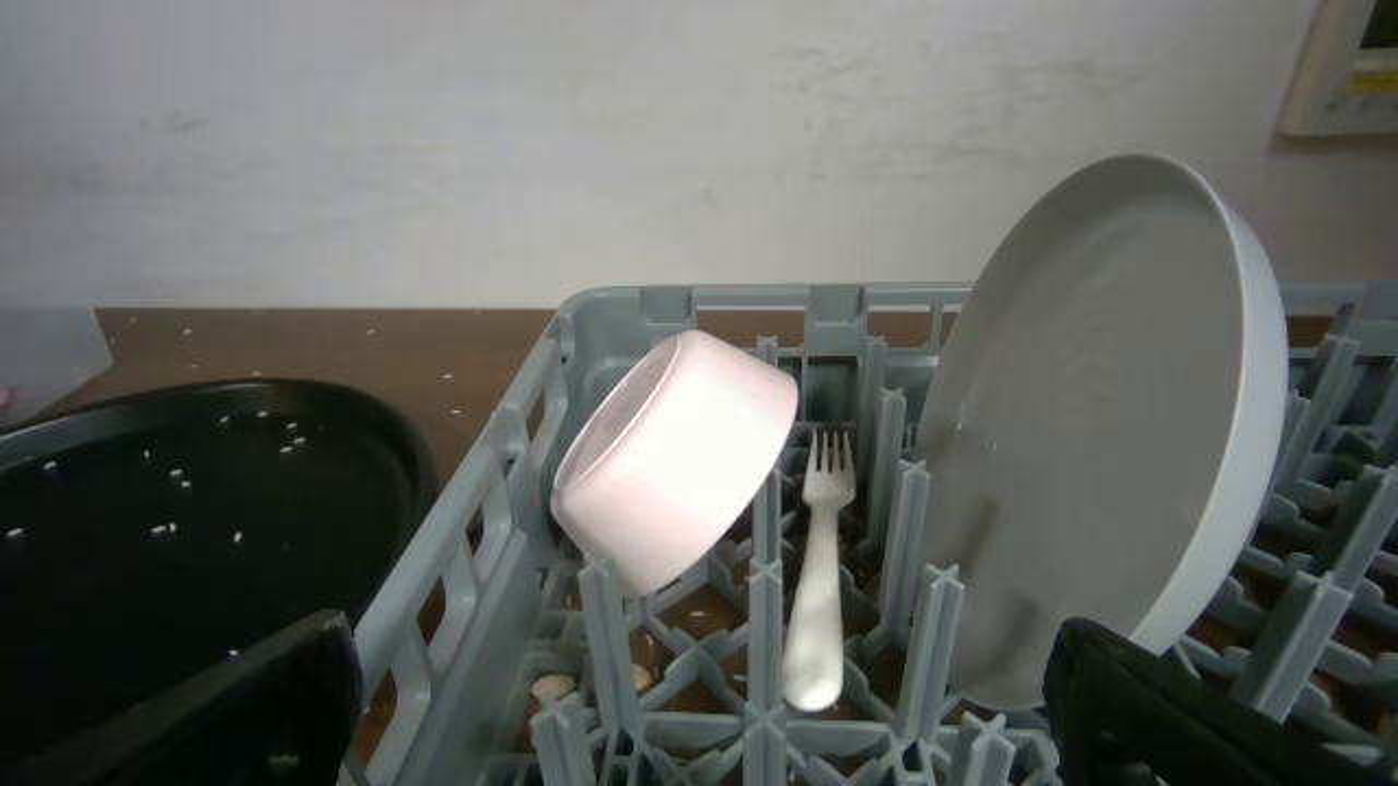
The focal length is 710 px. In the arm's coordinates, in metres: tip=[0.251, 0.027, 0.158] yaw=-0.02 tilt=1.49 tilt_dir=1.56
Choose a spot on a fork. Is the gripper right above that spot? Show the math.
Fork: at (813, 662)
Where the gripper would land: below the image
Offset right in the image: about 0.036 m
Offset up in the image: about 0.111 m
Image right, in the arm's axes = (cos(yaw), sin(yaw)) = (cos(-0.02), sin(-0.02)) = (1.000, -0.020)
Image up, in the arm's axes = (-sin(yaw), cos(yaw)) = (0.020, 1.000)
Move = offset right * image right + offset up * image up = 0.036 * (1.000, -0.020) + 0.111 * (0.020, 1.000) = (0.038, 0.110) m
Goal = tip + move = (0.251, 0.027) + (0.038, 0.110) = (0.289, 0.137) m
Length of the move = sqrt(0.038^2 + 0.110^2) = 0.116 m
Lined up (within 0.02 m)? 0.116 >= 0.02, so no
